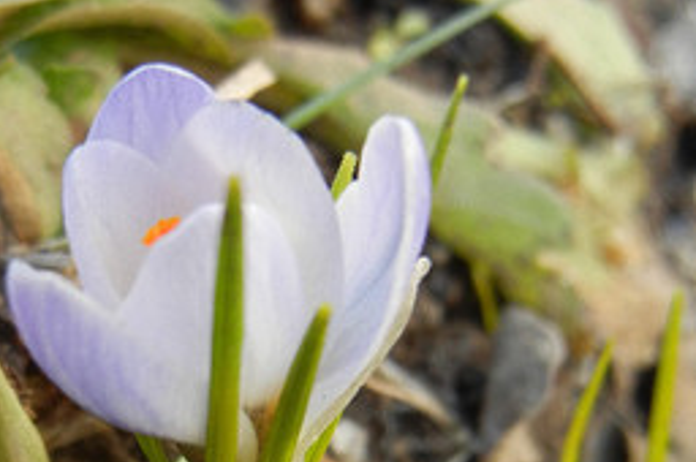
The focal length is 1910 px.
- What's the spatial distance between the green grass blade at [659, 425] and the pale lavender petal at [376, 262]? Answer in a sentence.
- The 3D distance between the green grass blade at [659, 425] and the pale lavender petal at [376, 262] comes to 8.7 cm.
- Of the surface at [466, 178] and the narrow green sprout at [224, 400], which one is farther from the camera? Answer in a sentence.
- Between the narrow green sprout at [224, 400] and the surface at [466, 178], the greater distance from the camera belongs to the surface at [466, 178].
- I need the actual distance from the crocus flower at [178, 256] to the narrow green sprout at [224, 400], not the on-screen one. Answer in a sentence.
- In the real scene, the crocus flower at [178, 256] and the narrow green sprout at [224, 400] are separated by 1.5 cm, point to point.
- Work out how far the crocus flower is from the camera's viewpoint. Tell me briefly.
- The depth of the crocus flower is 17.0 cm.
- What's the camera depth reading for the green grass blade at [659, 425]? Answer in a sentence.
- The distance from the camera to the green grass blade at [659, 425] is 25.4 cm.
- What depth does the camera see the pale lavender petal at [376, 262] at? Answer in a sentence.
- Along the camera's viewing axis, the pale lavender petal at [376, 262] is 18.2 cm out.
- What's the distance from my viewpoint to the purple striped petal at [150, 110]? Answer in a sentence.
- The distance from the camera to the purple striped petal at [150, 110] comes out to 18.8 cm.
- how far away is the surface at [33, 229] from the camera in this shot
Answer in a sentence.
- Relative to the camera, the surface at [33, 229] sits at a depth of 24.4 cm.
